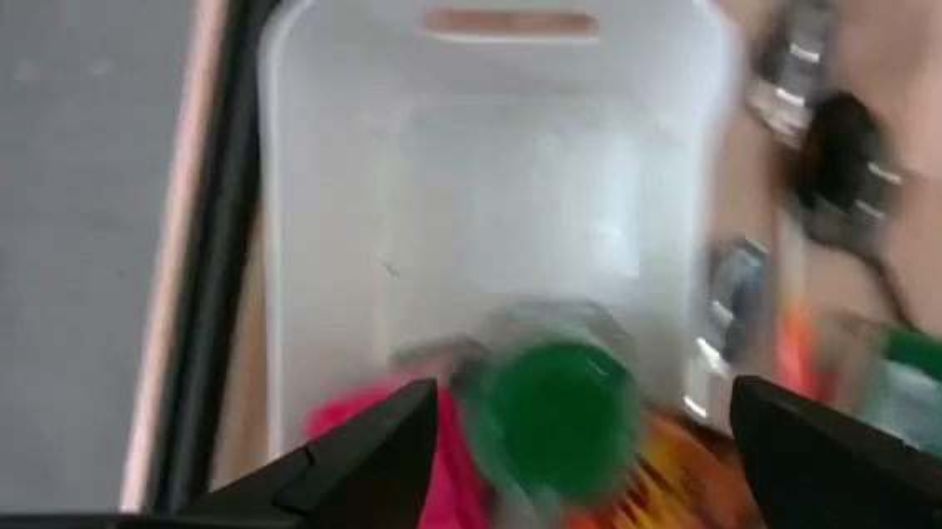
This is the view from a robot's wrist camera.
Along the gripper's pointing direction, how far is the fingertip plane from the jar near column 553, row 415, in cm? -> Roughly 2.3 cm
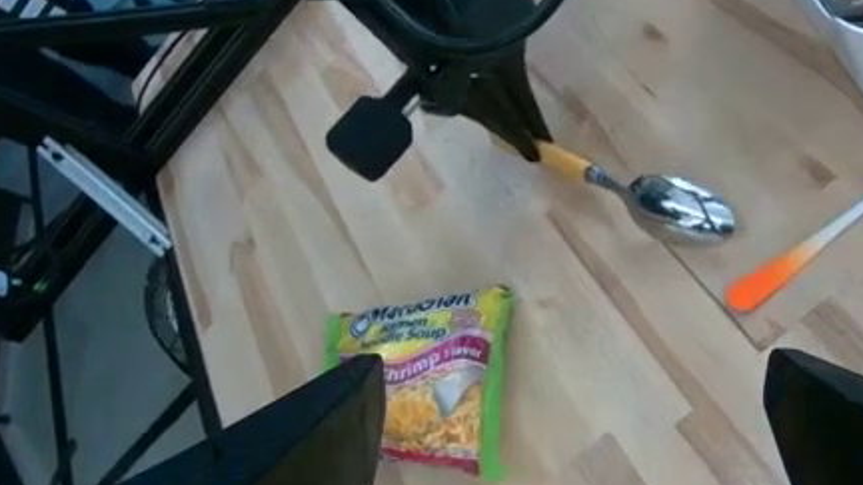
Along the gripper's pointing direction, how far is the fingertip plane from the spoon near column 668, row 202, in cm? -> Roughly 24.0 cm
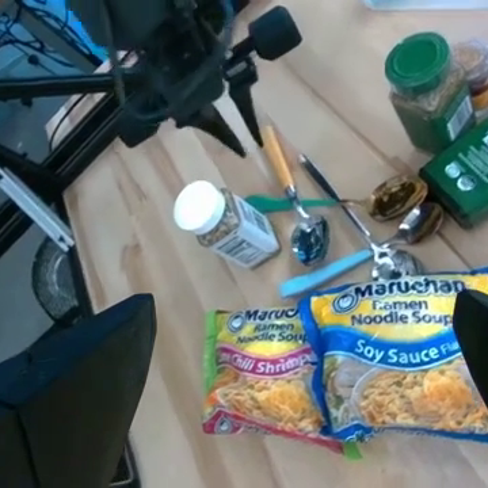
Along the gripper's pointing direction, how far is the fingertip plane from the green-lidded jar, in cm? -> Roughly 21.7 cm
